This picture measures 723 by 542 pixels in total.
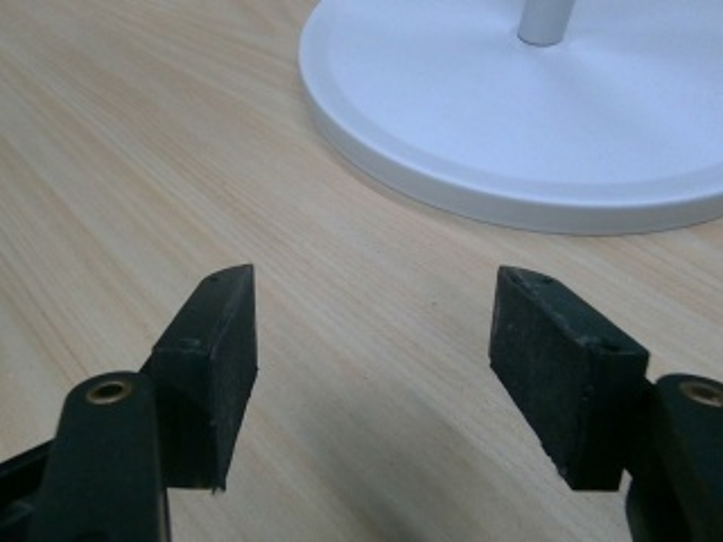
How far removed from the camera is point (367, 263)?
0.514 feet

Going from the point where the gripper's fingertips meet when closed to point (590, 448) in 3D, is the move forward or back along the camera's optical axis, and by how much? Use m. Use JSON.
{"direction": "back", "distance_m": 0.040}

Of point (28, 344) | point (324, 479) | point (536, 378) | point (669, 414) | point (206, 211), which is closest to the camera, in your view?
point (669, 414)

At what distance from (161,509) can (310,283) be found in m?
0.11

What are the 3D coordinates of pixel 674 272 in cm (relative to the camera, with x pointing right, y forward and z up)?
(9.3, 15.1, 0.0)

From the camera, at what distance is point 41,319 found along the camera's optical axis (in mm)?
146

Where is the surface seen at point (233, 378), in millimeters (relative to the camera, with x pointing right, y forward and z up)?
(-20, 77, -17)

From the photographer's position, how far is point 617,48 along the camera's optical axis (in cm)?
20.7

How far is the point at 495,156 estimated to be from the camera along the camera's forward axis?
0.554ft

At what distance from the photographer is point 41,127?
0.21 metres

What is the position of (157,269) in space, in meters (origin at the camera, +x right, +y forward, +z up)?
(-0.067, 0.157, 0.000)

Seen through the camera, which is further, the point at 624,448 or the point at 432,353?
the point at 432,353

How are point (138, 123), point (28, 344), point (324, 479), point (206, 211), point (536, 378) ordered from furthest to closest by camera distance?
point (138, 123)
point (206, 211)
point (28, 344)
point (324, 479)
point (536, 378)

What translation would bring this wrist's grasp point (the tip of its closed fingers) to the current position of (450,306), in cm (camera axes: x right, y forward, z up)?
(2.4, 3.3, -0.4)

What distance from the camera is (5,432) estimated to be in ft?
0.41

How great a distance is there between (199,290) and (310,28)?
18.1 centimetres

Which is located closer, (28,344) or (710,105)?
(28,344)

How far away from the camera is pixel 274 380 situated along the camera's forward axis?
0.13 m

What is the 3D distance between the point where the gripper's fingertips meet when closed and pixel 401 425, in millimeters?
36

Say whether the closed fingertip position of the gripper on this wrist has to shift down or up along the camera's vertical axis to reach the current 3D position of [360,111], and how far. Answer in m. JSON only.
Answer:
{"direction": "up", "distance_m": 0.067}

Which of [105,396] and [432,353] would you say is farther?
[432,353]

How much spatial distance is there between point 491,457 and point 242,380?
0.07m

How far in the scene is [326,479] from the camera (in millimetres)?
117

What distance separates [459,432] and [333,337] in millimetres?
42

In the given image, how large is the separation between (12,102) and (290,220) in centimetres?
16.1

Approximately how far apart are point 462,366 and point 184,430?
0.277ft

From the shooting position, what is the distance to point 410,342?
13.9 cm
